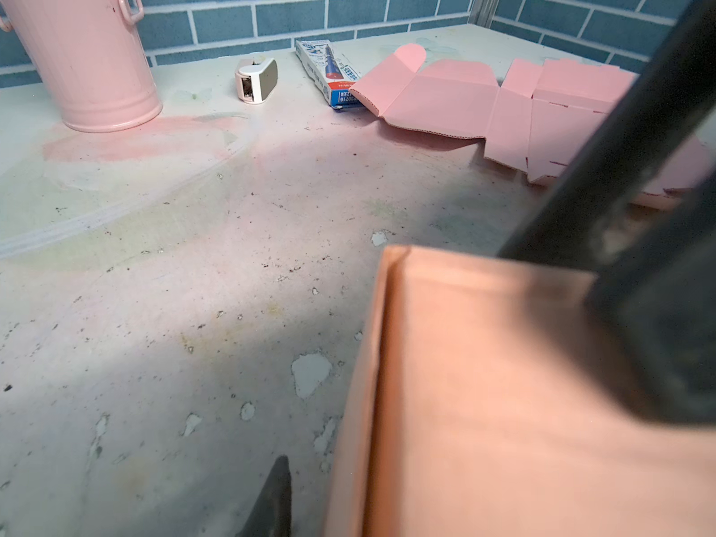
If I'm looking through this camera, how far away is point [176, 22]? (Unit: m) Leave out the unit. 0.409
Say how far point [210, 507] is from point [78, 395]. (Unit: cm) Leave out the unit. 7.9
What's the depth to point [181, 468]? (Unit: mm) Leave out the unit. 105
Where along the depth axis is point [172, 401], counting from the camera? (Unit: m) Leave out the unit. 0.121
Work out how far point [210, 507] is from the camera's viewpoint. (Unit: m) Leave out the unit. 0.099
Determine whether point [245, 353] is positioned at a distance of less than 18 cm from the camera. yes
